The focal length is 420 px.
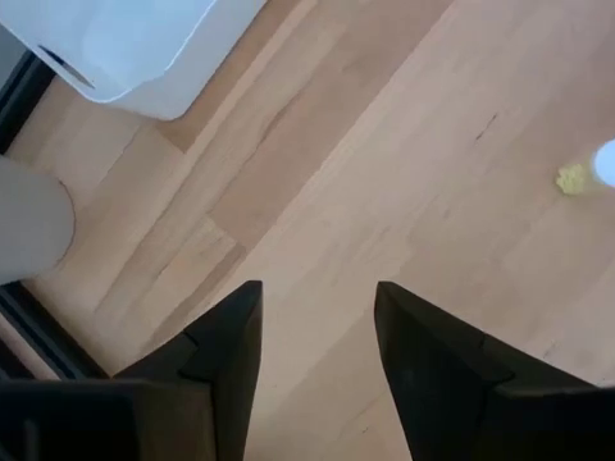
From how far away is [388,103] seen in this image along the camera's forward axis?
1.006 ft

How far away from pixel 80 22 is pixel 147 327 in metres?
0.268

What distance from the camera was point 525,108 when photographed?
29.1 centimetres

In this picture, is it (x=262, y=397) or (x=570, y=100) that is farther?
(x=262, y=397)

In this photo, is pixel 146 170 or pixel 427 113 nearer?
pixel 427 113

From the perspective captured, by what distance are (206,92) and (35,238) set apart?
0.580 feet

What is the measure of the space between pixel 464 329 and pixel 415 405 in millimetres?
18

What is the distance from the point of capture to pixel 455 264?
0.298 metres

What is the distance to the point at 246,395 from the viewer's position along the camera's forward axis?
0.087 metres

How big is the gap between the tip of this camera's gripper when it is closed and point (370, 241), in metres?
0.203

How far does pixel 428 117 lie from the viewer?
0.990 feet

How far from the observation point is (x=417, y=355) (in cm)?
7.9

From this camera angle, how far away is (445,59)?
0.300 m

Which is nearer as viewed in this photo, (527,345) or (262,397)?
(527,345)

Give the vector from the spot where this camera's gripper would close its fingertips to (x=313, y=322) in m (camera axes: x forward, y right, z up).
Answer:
(0.205, 0.001, -0.049)

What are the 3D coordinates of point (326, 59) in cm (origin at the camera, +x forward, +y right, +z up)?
(31.4, 1.3, 12.9)

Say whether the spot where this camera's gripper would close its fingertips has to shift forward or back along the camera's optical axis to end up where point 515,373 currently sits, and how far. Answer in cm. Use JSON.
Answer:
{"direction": "back", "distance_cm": 4.7}

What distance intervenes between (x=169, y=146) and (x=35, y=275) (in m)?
0.174

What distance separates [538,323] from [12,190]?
382mm

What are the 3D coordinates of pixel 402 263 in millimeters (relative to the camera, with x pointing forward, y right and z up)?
(304, 68, -24)

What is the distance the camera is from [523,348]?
29.0 cm

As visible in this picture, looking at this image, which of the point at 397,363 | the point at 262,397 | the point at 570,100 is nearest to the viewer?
the point at 397,363

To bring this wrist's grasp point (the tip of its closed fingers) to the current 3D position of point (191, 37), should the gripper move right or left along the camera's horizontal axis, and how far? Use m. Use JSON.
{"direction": "left", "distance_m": 0.080}

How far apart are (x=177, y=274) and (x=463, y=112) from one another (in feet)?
0.816

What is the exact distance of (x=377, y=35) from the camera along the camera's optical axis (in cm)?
30.8

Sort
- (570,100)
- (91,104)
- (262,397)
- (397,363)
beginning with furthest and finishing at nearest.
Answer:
1. (91,104)
2. (262,397)
3. (570,100)
4. (397,363)

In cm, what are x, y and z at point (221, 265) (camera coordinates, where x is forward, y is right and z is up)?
(32.7, -6.9, -2.8)
